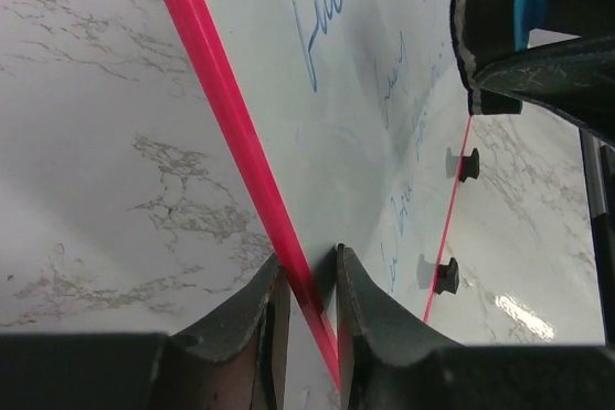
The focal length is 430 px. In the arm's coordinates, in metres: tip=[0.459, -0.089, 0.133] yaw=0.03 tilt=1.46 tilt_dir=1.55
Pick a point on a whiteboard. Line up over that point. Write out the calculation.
Whiteboard: at (317, 40)
Going straight down, the gripper lands at: (310, 259)
Offset right in the image ~ -0.021 m
Offset up in the image ~ 0.050 m
Image right, in the arm's axes = (cos(yaw), sin(yaw)) = (cos(0.03), sin(0.03)) = (1.000, 0.030)
Image up, in the arm's axes = (-sin(yaw), cos(yaw)) = (-0.030, 1.000)
Move = offset right * image right + offset up * image up = -0.021 * (1.000, 0.030) + 0.050 * (-0.030, 1.000) = (-0.023, 0.049) m
New position = tip + move = (0.459, -0.089) + (-0.023, 0.049) = (0.436, -0.040) m
Length of the move = sqrt((-0.023)**2 + 0.049**2) = 0.054 m
Lined up to begin with (within 0.02 m)? 0.054 >= 0.02, so no
